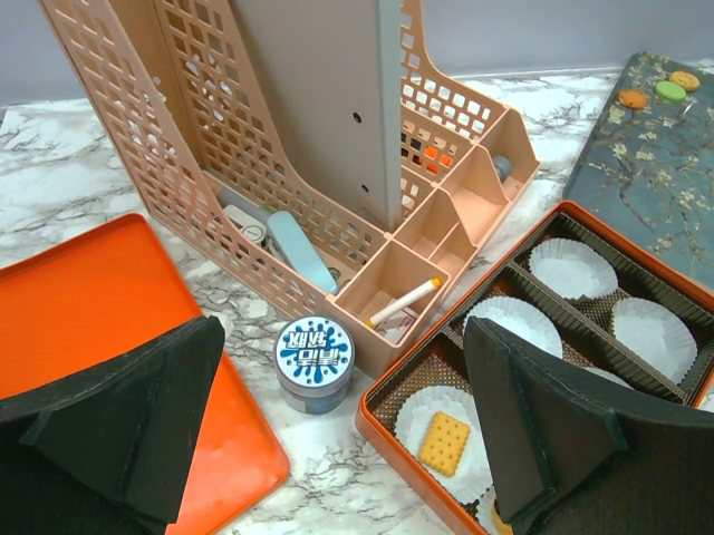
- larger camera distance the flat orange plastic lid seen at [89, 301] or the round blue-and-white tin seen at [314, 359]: flat orange plastic lid
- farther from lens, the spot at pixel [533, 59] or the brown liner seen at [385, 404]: spot at pixel [533, 59]
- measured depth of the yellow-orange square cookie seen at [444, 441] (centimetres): 36.7
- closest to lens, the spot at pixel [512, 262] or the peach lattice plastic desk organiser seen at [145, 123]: peach lattice plastic desk organiser seen at [145, 123]
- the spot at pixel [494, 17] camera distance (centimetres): 61.3
